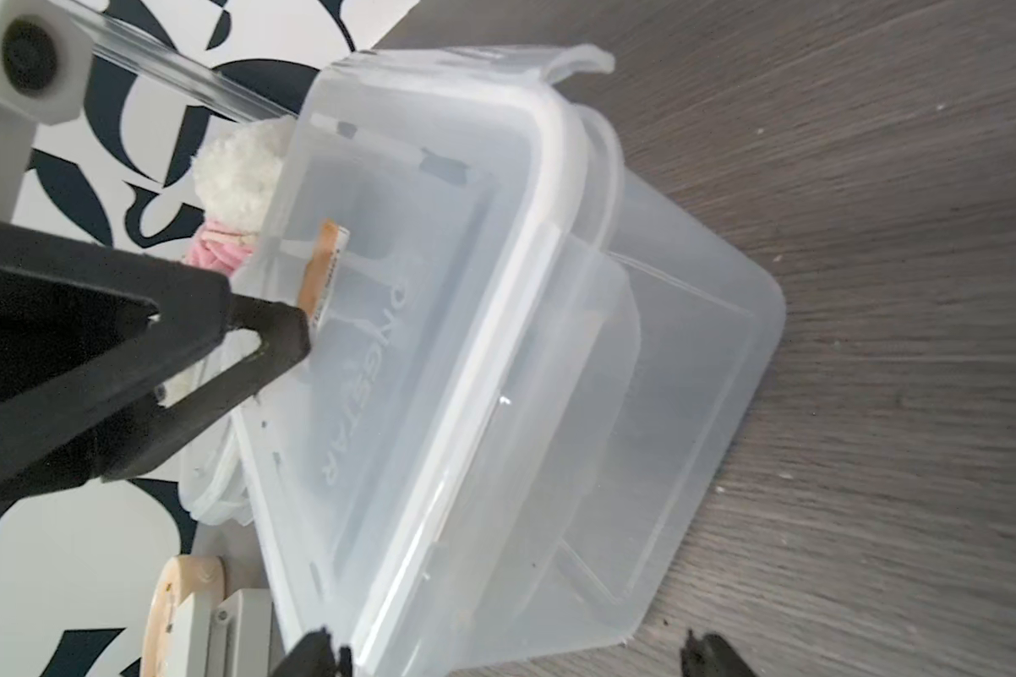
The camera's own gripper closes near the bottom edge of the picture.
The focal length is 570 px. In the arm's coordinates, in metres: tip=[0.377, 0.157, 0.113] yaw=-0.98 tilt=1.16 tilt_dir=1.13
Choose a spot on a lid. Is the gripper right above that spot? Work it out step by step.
Lid: pixel (452, 167)
Going straight down, the gripper lands at: (812, 650)
Offset right in the image ≈ -0.014 m
Offset up in the image ≈ 0.098 m
Image right, in the arm's axes = (cos(yaw), sin(yaw)) = (cos(-0.98), sin(-0.98)) = (0.557, -0.830)
Image up, in the arm's axes = (-sin(yaw), cos(yaw)) = (0.830, 0.557)
Move = offset right · image right + offset up · image up = -0.014 · (0.557, -0.830) + 0.098 · (0.830, 0.557) = (0.074, 0.066) m
Target = tip + move = (0.377, 0.157) + (0.074, 0.066) = (0.451, 0.223) m
Distance to move = √(0.074² + 0.066²) = 0.099 m
Lined up (within 0.02 m)? 0.099 ≥ 0.02, so no
